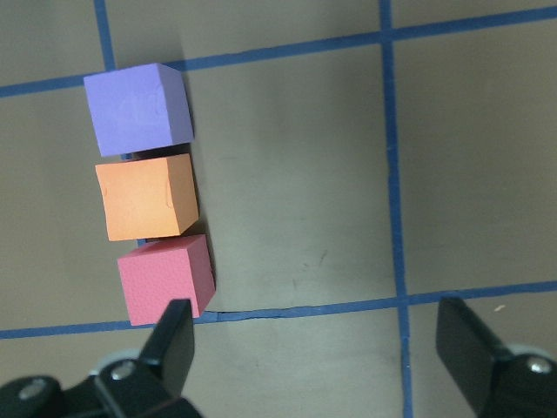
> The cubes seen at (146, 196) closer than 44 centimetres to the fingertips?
yes
